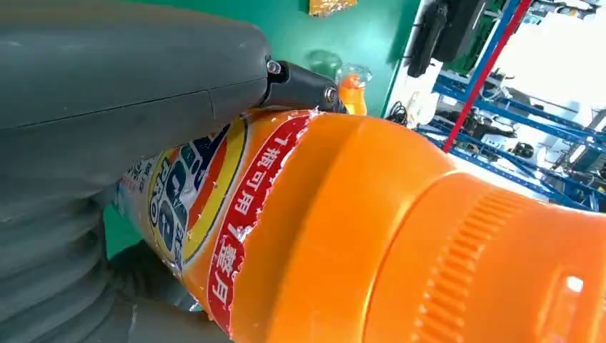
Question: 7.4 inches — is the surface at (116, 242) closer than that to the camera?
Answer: no

